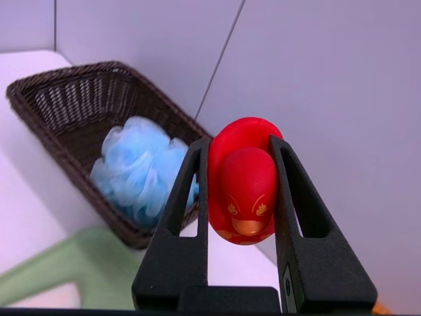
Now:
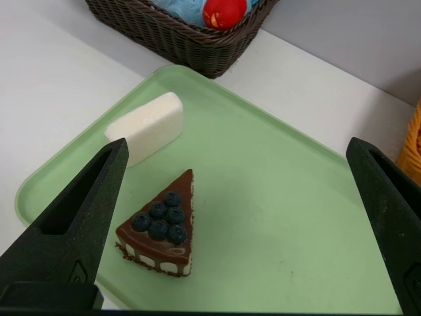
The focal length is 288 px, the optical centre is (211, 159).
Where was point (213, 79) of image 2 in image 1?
[139, 249]
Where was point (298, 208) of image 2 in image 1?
out of view
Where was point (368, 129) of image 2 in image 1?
out of view
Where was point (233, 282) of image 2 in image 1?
out of view
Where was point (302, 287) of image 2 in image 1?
out of view
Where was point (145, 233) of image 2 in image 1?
out of view
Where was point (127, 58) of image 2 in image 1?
[58, 202]
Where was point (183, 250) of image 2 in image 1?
out of view
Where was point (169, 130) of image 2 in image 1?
out of view
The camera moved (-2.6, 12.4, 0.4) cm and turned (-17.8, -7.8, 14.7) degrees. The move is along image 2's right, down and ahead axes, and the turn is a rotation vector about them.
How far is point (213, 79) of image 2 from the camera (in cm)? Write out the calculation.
Match in image 1: (139, 249)
Lens distortion: small
Without the rotation = (139, 249) rotated by (17.8, 7.8, -14.7) degrees = (194, 166)
Disparity in y = 166 - 79 = 87 px
Pixels from centre = 166 - 159 = 7 px
Depth = (focal length * move down - pixels from centre * move ahead) / disparity = (288 * 12.4 - 7 * 0.4) / 87 = (3571.2 - 2.8) / 87 = 3568.4 / 87 = 41.0 cm
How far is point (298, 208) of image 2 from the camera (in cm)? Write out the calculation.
Match in image 1: out of view, so can't triangulate
Depth: about 31.7 cm
